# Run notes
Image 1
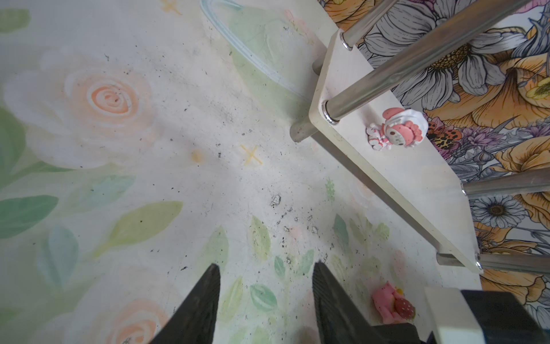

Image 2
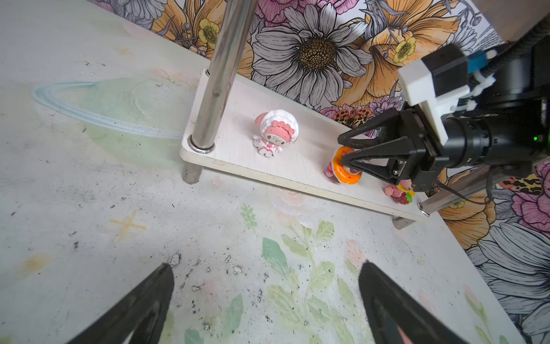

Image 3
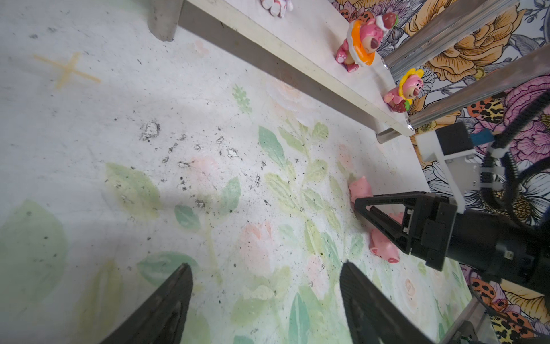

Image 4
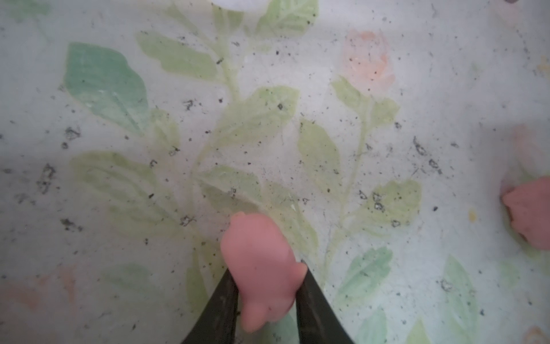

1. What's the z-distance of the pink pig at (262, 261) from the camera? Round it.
In camera coordinates, the pink pig at (262, 261) has a depth of 3 inches.
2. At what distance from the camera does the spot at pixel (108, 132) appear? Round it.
In this image, the depth of the spot at pixel (108, 132) is roughly 4 inches.
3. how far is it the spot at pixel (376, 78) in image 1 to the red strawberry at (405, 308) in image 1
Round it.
The real-world distance between the spot at pixel (376, 78) in image 1 and the red strawberry at (405, 308) in image 1 is approximately 11 inches.
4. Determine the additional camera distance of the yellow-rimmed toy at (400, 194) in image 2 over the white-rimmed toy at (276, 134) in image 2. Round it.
From the viewpoint, the yellow-rimmed toy at (400, 194) in image 2 is farther than the white-rimmed toy at (276, 134) in image 2 by approximately 5 inches.
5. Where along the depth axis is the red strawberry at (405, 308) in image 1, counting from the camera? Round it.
The red strawberry at (405, 308) in image 1 sits 10 inches from the camera.
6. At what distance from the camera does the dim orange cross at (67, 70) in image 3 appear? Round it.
The dim orange cross at (67, 70) in image 3 appears at a camera distance of 5 inches.
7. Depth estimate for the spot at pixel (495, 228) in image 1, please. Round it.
The spot at pixel (495, 228) in image 1 has a depth from the camera of 26 inches.
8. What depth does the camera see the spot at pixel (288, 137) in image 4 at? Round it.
The camera depth at the spot at pixel (288, 137) in image 4 is 5 inches.
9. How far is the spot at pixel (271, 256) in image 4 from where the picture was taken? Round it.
As far as I can tell, the spot at pixel (271, 256) in image 4 is 3 inches from the camera.
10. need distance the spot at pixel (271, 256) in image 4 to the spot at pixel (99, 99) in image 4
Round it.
Straight-line distance, the spot at pixel (271, 256) in image 4 to the spot at pixel (99, 99) in image 4: 4 inches.
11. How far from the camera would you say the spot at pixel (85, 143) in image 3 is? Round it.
The spot at pixel (85, 143) in image 3 has a depth from the camera of 5 inches.
